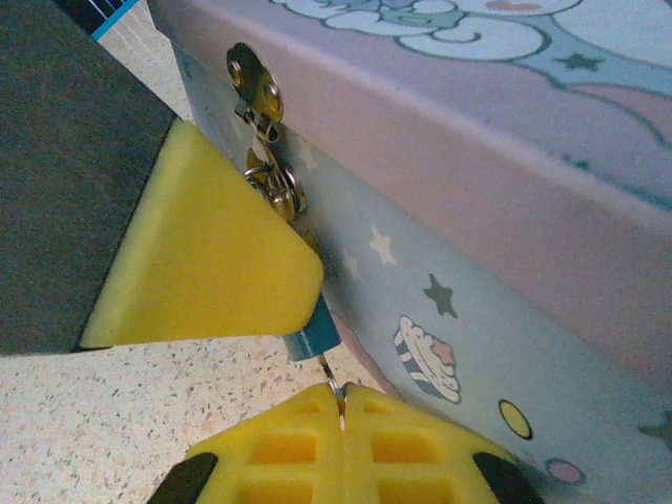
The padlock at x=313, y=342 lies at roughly 8cm from the camera.
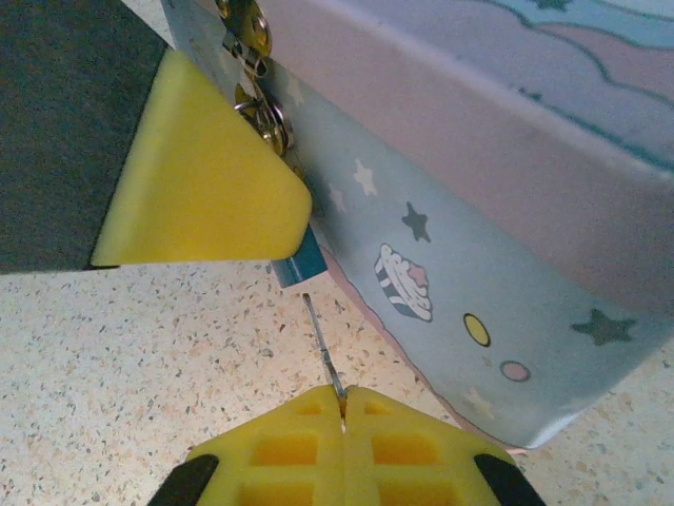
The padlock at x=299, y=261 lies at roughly 9cm from the camera.
